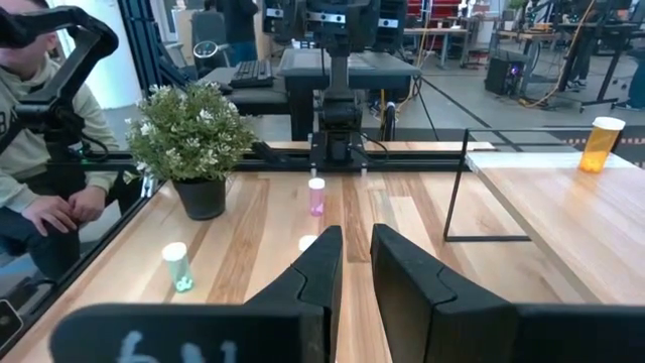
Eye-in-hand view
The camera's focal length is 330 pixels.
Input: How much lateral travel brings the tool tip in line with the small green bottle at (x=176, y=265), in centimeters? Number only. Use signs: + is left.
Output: +19.2
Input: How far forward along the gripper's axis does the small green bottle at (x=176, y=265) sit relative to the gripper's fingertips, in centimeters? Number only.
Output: 23.6
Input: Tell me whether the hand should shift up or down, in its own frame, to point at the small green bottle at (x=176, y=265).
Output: down
